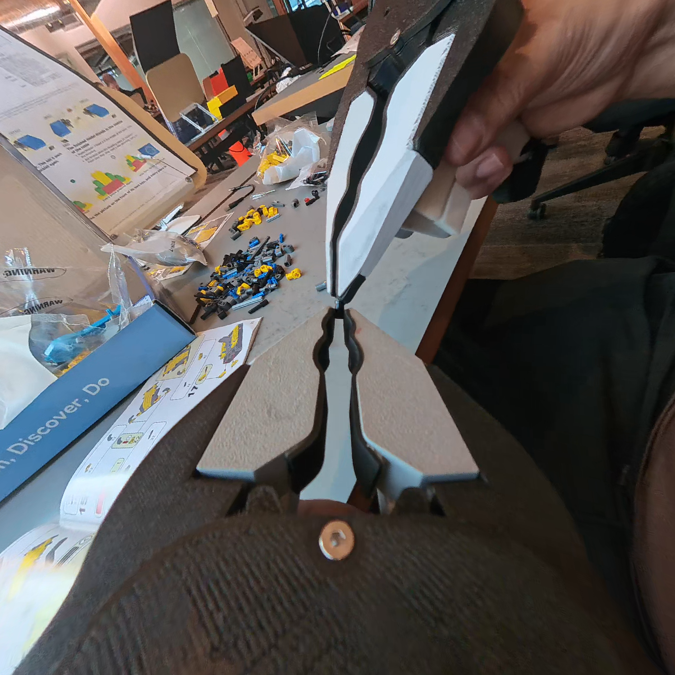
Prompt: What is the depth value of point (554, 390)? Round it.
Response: 23 cm

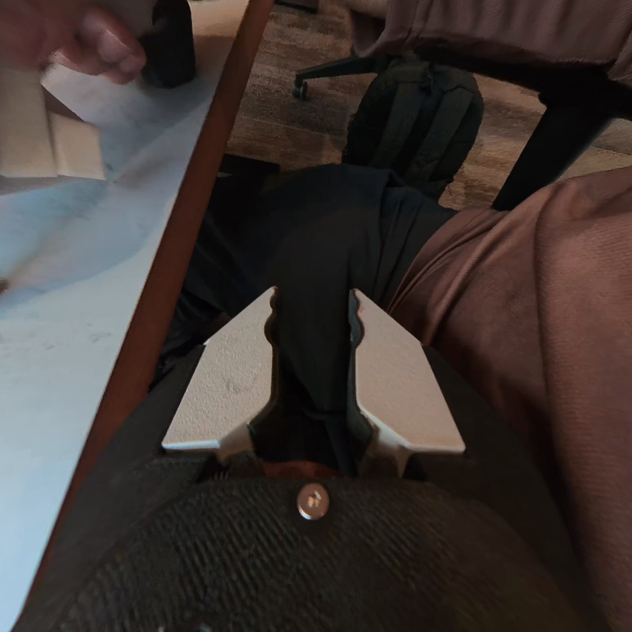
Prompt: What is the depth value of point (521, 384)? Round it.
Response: 11 cm

